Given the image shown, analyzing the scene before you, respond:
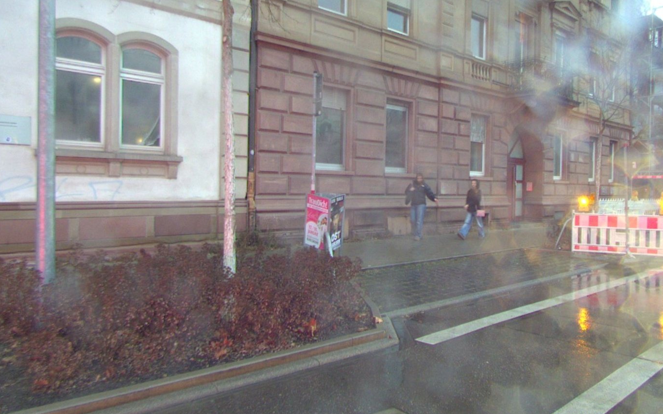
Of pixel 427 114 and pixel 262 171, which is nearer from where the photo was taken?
pixel 262 171

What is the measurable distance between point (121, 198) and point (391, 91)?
7.20 meters

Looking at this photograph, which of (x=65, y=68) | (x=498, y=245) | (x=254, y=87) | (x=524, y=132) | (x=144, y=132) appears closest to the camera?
(x=65, y=68)

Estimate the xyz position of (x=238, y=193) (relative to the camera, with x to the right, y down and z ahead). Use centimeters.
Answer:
(-189, -27, 989)

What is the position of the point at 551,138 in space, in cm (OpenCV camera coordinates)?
(815, -245, 1767)

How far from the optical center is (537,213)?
17795mm

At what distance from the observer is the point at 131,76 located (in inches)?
345

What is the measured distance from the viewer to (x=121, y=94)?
8638mm

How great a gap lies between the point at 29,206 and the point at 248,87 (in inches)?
176

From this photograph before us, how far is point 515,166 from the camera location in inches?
695

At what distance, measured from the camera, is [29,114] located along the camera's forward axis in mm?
7685

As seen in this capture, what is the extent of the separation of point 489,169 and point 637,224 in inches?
204

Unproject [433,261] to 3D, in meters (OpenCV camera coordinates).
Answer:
(2.03, 1.04, 9.55)

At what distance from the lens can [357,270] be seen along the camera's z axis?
835 centimetres

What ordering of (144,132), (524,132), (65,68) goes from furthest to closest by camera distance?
(524,132) → (144,132) → (65,68)

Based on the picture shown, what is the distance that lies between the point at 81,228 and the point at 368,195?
653 centimetres

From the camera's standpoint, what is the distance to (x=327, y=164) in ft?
37.9

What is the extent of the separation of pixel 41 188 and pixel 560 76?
50.5 ft

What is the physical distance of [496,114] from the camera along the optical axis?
15.5m

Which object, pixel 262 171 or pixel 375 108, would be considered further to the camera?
pixel 375 108

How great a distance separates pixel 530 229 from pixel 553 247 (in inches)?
144

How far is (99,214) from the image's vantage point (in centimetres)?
833

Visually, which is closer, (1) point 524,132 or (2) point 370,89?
(2) point 370,89
